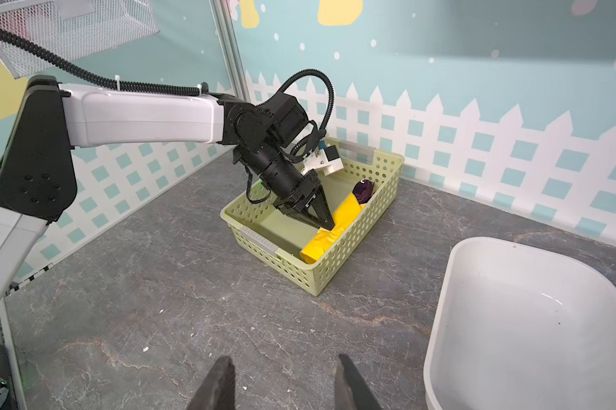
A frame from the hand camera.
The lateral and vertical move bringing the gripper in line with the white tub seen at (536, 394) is 28 cm to the right and 22 cm down.
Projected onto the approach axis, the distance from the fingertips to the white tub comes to 13 cm.
